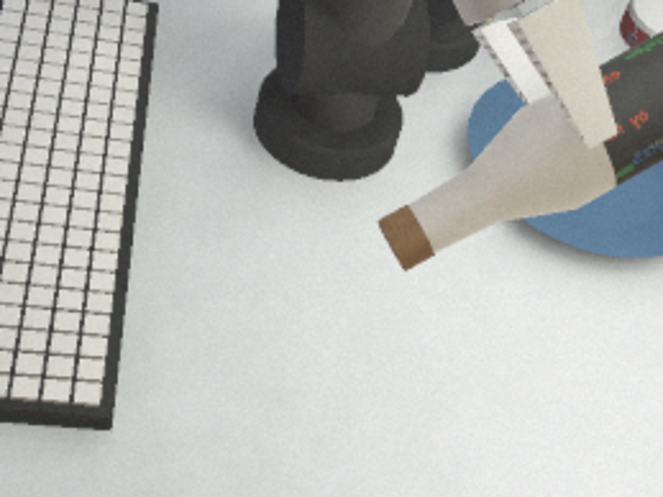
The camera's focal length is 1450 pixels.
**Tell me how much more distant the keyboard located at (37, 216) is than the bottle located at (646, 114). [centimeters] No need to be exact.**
Approximately 34 centimetres.

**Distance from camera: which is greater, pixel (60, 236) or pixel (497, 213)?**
Pixel (60, 236).

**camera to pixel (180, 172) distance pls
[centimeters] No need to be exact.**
Approximately 114 centimetres.

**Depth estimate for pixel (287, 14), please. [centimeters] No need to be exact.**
Approximately 112 centimetres.

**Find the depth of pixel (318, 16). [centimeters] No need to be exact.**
Approximately 108 centimetres.

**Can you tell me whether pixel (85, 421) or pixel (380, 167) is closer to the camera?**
Pixel (85, 421).

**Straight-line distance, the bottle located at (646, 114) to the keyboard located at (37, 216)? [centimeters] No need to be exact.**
Approximately 50 centimetres.

